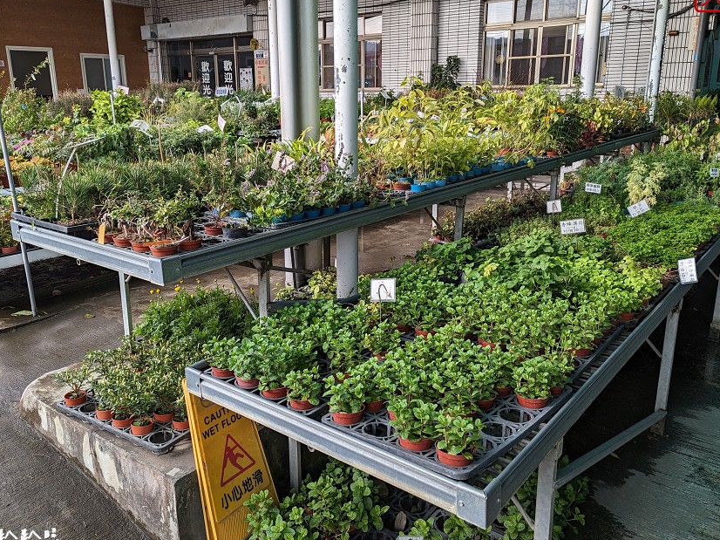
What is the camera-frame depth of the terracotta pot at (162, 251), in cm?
273.2
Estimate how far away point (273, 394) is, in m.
2.273
